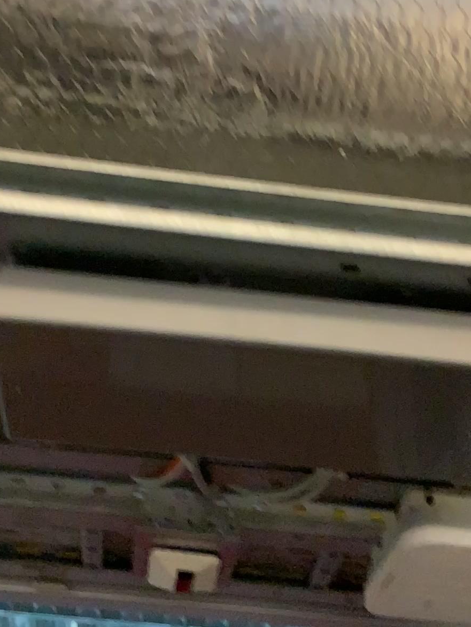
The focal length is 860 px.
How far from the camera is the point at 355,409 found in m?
0.70

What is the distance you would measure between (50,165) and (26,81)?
0.40 feet

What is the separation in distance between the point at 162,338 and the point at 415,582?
1.67ft

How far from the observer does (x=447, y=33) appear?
751mm

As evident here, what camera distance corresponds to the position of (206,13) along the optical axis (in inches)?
29.0

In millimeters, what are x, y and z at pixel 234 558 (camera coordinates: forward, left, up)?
(1146, 1, -323)

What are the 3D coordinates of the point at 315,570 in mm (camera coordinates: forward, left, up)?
(1136, -104, -336)

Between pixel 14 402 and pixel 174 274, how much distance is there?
0.59ft

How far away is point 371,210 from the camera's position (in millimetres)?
679

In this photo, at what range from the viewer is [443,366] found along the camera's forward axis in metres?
0.65

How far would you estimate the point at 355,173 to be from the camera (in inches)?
28.5

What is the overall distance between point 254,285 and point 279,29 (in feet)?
0.79

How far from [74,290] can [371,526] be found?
1.78 ft

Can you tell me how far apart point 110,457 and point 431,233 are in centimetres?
40

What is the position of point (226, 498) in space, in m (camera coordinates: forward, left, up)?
(0.98, 0.01, -0.21)

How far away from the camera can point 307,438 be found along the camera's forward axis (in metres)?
0.73

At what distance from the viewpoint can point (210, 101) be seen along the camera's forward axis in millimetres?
764

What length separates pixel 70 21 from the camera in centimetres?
73
